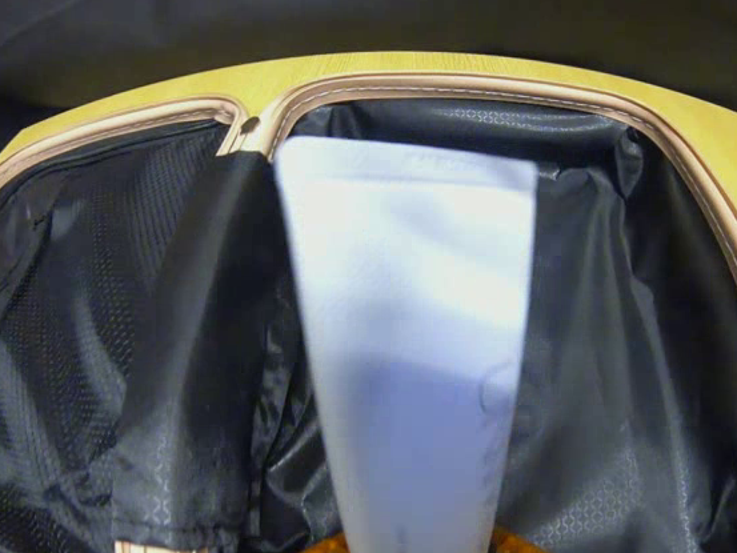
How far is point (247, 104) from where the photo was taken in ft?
1.178

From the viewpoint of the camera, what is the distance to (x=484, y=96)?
0.707 ft

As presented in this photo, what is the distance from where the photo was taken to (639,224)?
0.730ft

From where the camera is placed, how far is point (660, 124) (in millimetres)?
194

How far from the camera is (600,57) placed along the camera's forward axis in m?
0.349

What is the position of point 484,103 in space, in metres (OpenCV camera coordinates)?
(0.060, -0.116, 0.218)

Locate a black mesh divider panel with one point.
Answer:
(33, 392)

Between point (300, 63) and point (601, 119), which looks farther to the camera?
point (300, 63)

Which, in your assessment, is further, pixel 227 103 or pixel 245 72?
pixel 245 72

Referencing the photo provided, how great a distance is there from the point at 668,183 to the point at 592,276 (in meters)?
0.082

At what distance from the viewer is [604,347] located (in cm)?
20.2

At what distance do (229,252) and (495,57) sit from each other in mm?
373

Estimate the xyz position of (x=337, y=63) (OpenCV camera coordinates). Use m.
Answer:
(-0.039, -0.250, 0.382)

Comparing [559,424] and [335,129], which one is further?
[335,129]

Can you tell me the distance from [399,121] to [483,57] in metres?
0.239

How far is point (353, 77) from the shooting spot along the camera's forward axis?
0.213 metres

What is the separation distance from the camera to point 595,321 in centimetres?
20.9

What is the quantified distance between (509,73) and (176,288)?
0.381 meters
